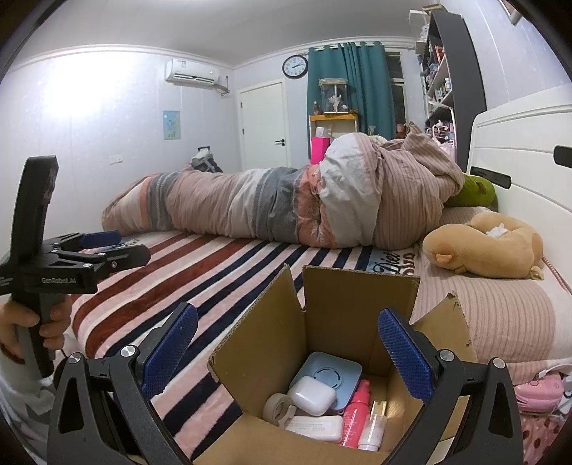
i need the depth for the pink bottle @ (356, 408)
about 19.7 cm

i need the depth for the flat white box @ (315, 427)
about 17.3 cm

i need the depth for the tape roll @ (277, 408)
about 17.9 cm

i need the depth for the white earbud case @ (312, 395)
about 20.6 cm

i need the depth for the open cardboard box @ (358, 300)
about 23.0 cm

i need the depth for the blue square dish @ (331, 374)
about 25.0 cm

